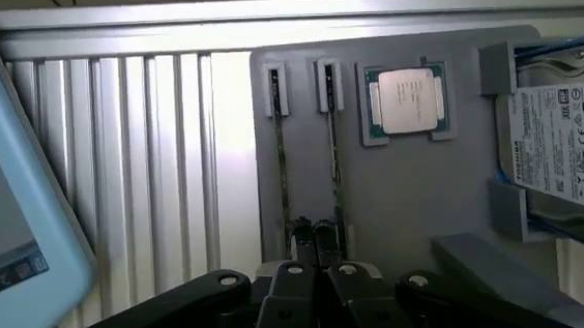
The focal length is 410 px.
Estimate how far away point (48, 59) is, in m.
0.292
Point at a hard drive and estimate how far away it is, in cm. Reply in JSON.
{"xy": [553, 123], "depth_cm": 22.0}
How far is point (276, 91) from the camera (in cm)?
26.6
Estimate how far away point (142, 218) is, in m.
0.293
